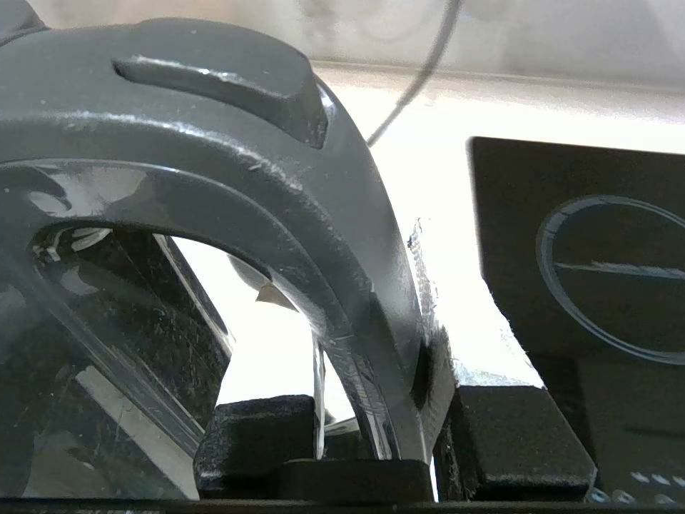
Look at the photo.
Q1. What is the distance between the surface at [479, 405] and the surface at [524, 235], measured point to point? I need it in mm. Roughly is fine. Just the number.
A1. 438

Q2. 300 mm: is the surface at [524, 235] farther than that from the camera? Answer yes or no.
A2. yes

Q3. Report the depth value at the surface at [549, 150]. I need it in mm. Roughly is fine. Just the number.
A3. 552

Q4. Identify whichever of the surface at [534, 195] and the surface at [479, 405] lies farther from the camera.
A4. surface at [534, 195]

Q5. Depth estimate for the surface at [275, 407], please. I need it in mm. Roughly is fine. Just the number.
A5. 76

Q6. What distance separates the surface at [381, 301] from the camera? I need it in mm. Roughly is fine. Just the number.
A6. 81

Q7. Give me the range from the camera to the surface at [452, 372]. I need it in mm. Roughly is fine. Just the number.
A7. 80

